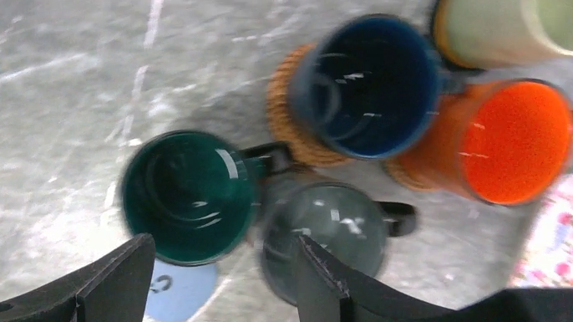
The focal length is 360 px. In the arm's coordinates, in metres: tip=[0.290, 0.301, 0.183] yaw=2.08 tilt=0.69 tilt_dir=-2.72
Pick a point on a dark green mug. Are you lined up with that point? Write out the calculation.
Dark green mug: at (189, 189)
Where the gripper would land if lowered vertically: (217, 185)
Error right in the image ≈ -0.024 m
Error up in the image ≈ -0.006 m
Image right, in the arm's axes = (cos(yaw), sin(yaw)) = (cos(2.08), sin(2.08)) = (-0.487, 0.873)
Image up, in the arm's axes = (-sin(yaw), cos(yaw)) = (-0.873, -0.487)
Move = error right × image right + error up × image up = -0.024 × (-0.487, 0.873) + (-0.006) × (-0.873, -0.487) = (0.017, -0.018) m
Goal = tip + move = (0.290, 0.301) + (0.017, -0.018) = (0.307, 0.283) m
Distance to move = √(0.017² + (-0.018)²) = 0.025 m
Lined up (within 0.02 m)? 0.025 ≥ 0.02, so no
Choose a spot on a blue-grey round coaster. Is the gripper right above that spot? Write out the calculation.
Blue-grey round coaster: at (181, 288)
Where the gripper would land if lowered vertically: (217, 185)
Error right in the image ≈ -0.035 m
Error up in the image ≈ -0.101 m
Image right, in the arm's axes = (cos(yaw), sin(yaw)) = (cos(2.08), sin(2.08)) = (-0.487, 0.873)
Image up, in the arm's axes = (-sin(yaw), cos(yaw)) = (-0.873, -0.487)
Move = error right × image right + error up × image up = -0.035 × (-0.487, 0.873) + (-0.101) × (-0.873, -0.487) = (0.105, 0.019) m
Goal = tip + move = (0.290, 0.301) + (0.105, 0.019) = (0.395, 0.320) m
Distance to move = √(0.105² + 0.019²) = 0.107 m
Lined up (within 0.02 m)? 0.107 ≥ 0.02, so no
